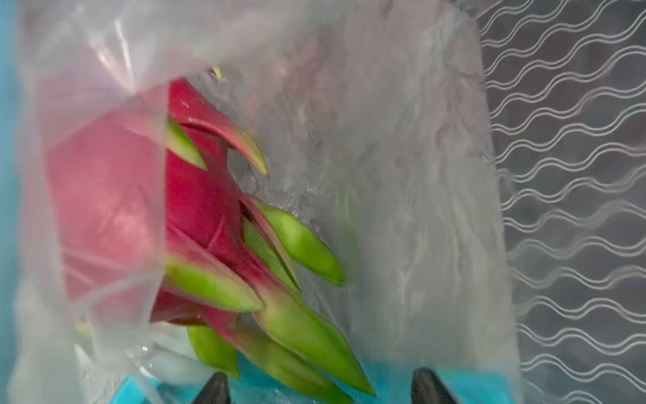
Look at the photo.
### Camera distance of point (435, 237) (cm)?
About 48.4 cm.

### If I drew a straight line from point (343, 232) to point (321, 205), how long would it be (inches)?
Close to 1.6 in.

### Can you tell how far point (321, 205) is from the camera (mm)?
It's 383 mm away.

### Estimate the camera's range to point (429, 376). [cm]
Somewhere near 8.9 cm.

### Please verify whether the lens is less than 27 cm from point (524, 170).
No

